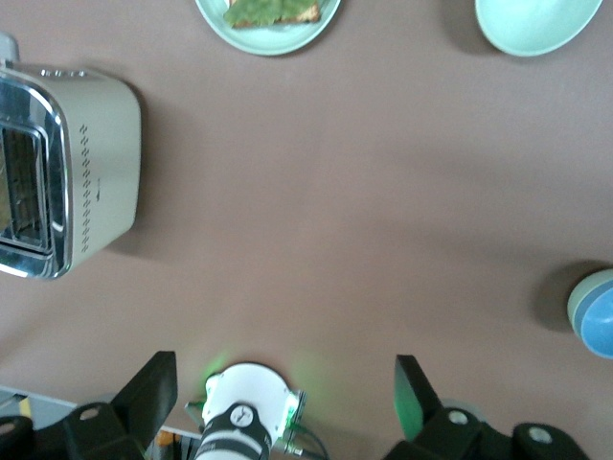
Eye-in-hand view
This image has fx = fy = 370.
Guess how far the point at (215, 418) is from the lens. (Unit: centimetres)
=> 63.9
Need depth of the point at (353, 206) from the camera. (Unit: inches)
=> 22.7
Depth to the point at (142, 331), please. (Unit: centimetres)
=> 72.0
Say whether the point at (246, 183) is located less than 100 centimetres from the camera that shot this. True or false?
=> true
